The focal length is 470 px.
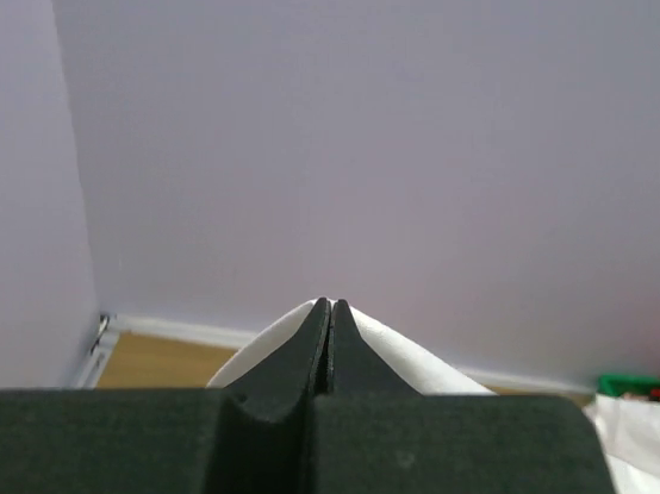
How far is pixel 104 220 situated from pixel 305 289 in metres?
0.31

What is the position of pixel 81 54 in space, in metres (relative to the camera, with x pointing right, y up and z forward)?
(-0.278, 0.216, 0.532)

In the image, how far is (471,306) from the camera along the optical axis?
756 mm

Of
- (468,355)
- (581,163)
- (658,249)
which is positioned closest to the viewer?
(581,163)

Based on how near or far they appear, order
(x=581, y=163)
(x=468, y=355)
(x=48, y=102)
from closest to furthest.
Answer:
(x=48, y=102) → (x=581, y=163) → (x=468, y=355)

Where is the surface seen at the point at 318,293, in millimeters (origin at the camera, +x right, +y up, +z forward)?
(-18, -74, 750)

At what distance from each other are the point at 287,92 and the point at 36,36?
25.7cm

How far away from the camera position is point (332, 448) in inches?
1.21

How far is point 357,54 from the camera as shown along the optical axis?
0.52m

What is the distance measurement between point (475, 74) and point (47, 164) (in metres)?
0.50

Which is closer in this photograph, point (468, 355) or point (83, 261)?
point (83, 261)

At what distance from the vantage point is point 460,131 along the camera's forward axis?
1.876ft

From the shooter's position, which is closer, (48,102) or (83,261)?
(48,102)

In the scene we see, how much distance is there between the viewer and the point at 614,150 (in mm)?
578

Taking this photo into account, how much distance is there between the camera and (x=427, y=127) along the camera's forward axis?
0.57 metres

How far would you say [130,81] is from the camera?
1.804 ft

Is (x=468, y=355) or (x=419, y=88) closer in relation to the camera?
(x=419, y=88)

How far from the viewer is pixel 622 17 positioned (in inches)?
19.08

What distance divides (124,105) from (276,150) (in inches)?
7.38

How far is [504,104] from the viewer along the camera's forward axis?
1.799 ft

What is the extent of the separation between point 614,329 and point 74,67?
88.9 cm

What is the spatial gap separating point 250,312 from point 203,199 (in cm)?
22.4

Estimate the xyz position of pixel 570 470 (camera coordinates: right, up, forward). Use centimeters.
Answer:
(1.5, -1.4, 2.9)
